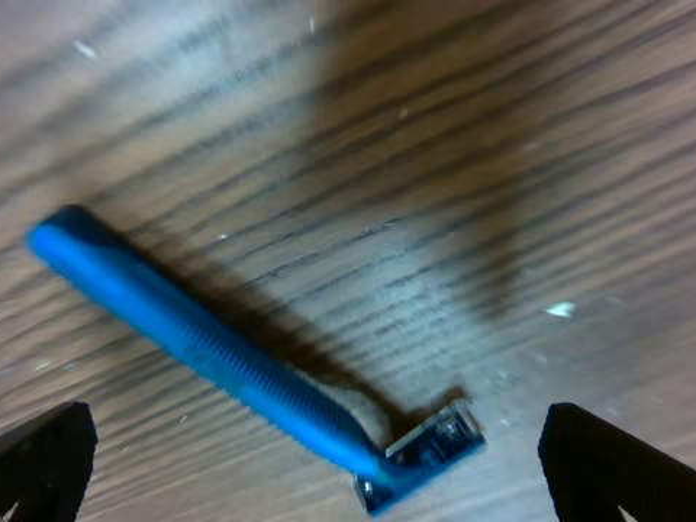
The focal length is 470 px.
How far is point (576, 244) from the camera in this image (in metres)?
0.106

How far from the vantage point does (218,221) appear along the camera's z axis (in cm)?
9.8

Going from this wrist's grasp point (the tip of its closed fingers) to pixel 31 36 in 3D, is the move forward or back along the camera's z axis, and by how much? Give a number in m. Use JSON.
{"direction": "back", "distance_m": 0.017}

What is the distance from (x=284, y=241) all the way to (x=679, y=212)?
8.3 centimetres

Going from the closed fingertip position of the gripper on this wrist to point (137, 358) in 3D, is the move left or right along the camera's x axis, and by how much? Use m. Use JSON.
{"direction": "left", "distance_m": 0.045}

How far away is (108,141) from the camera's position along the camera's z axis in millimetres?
88

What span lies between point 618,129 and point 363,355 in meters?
0.072

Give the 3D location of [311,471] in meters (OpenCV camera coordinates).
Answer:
(-0.011, 0.062, 0.138)

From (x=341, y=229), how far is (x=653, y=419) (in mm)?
104

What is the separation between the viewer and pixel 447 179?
3.80 inches

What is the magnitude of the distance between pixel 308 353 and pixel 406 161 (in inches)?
2.06

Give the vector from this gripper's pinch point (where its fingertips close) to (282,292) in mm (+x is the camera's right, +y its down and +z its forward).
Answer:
(-7, -27, 12)

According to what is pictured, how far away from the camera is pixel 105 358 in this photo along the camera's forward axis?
4.46 inches

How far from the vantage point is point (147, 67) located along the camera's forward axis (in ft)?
0.269

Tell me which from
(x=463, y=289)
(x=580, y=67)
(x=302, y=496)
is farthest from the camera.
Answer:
(x=302, y=496)

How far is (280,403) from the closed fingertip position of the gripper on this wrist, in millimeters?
12

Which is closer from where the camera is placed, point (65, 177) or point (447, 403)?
point (65, 177)

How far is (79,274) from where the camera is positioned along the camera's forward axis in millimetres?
90

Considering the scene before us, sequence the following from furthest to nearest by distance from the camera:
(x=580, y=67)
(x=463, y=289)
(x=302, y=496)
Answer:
(x=302, y=496)
(x=463, y=289)
(x=580, y=67)

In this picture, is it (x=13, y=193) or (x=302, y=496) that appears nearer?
(x=13, y=193)

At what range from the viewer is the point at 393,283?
0.354 feet

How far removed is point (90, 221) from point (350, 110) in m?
0.057

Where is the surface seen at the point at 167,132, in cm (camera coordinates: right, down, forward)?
(-3.5, -2.5, 8.8)

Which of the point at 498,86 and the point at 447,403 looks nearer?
the point at 498,86

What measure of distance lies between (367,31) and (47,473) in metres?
0.095

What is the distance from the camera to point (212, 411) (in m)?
0.124

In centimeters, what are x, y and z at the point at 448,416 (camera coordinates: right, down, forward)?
(2.6, 4.1, 12.7)
